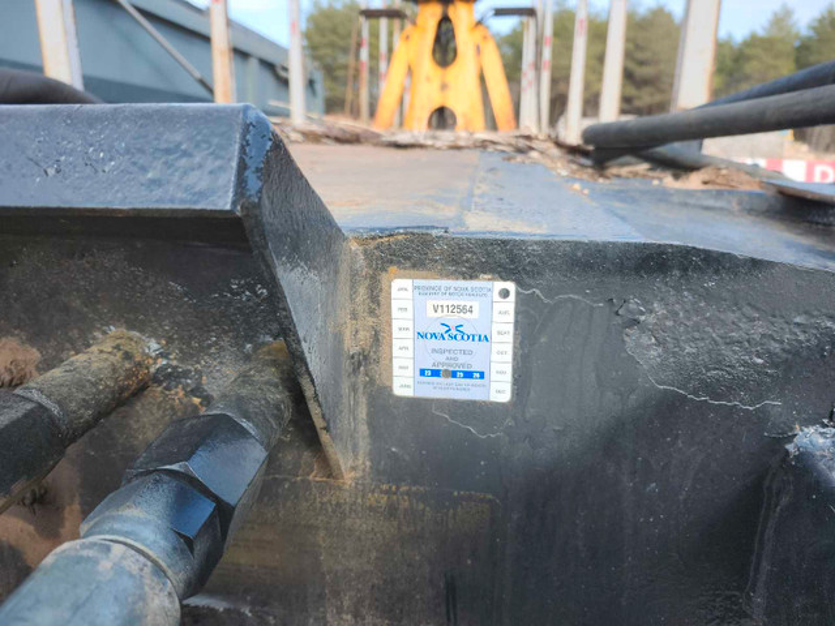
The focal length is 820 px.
### How far away from the viewer does the inspection sticker located at [453, 338] sit?
681mm

### What's the distance from my viewpoint to point [393, 493]?
727mm

### Next: point [557, 431] or point [29, 180], which is closer to the camera?
Point [29, 180]

